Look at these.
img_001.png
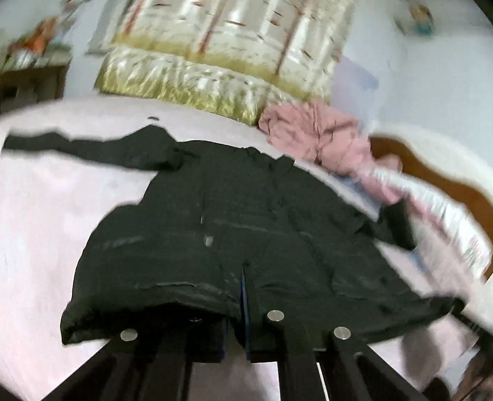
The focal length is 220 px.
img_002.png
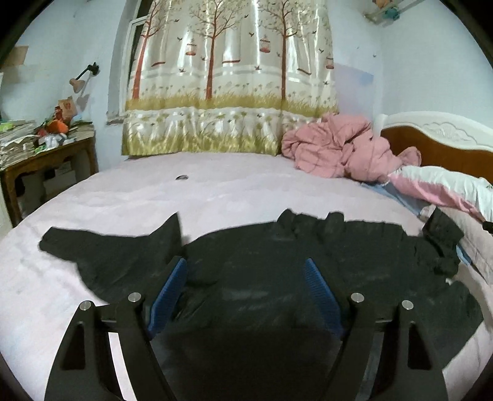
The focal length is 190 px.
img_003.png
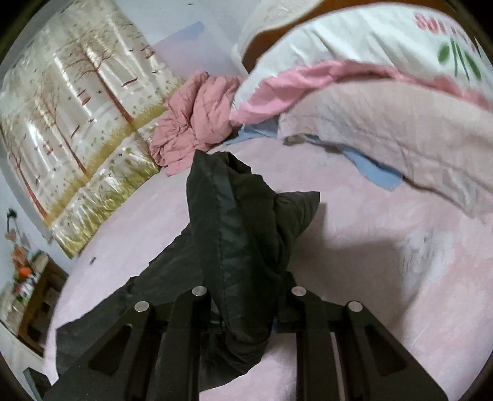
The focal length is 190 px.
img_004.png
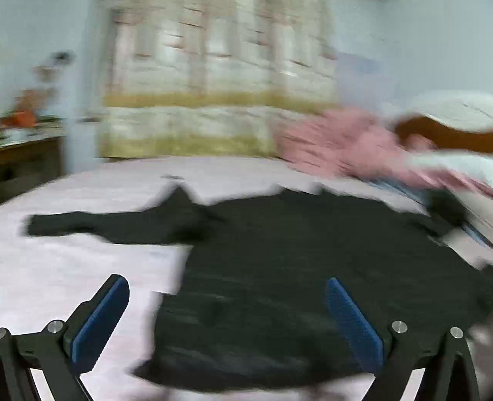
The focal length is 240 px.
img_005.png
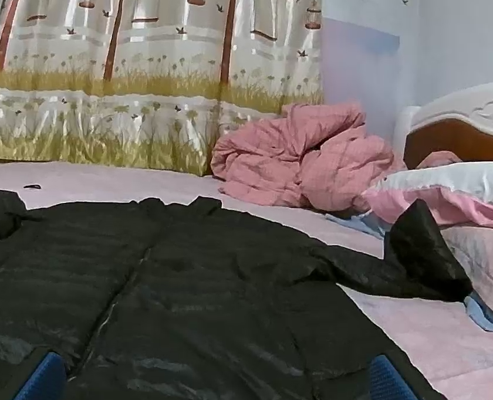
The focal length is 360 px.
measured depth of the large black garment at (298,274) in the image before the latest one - 30.6 centimeters
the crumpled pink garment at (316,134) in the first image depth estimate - 111.4 centimeters
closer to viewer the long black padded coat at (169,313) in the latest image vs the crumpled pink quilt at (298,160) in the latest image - the long black padded coat
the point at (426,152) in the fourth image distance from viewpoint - 93.7 centimeters
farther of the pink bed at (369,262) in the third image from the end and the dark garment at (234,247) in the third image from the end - the pink bed
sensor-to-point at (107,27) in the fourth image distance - 126.2 centimeters
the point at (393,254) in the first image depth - 48.9 centimeters
